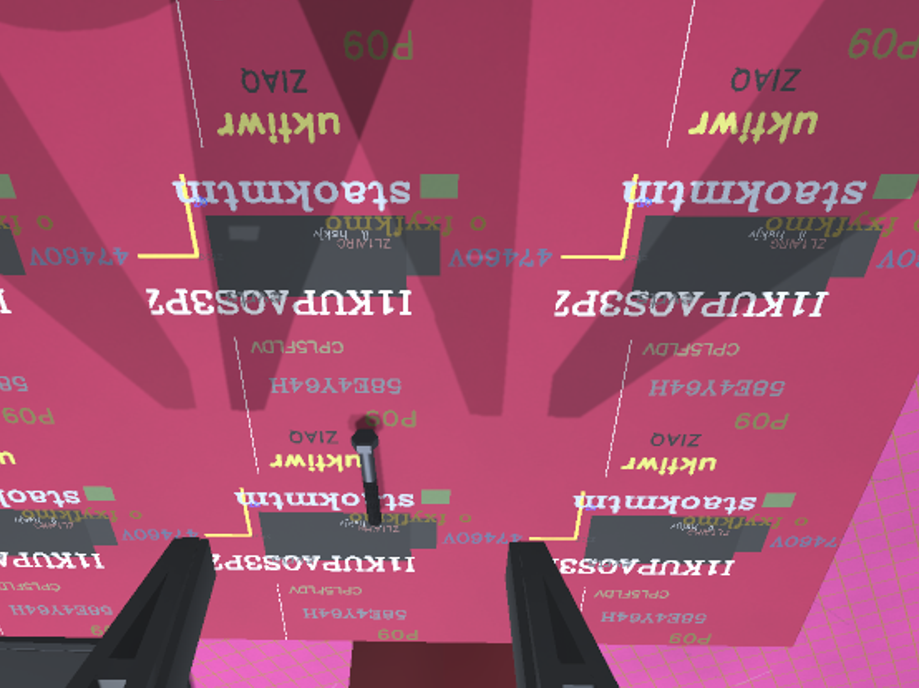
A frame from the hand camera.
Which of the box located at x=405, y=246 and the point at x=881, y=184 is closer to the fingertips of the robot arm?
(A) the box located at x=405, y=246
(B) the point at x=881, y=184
(A) the box located at x=405, y=246
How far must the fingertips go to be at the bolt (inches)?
0.8 inches.
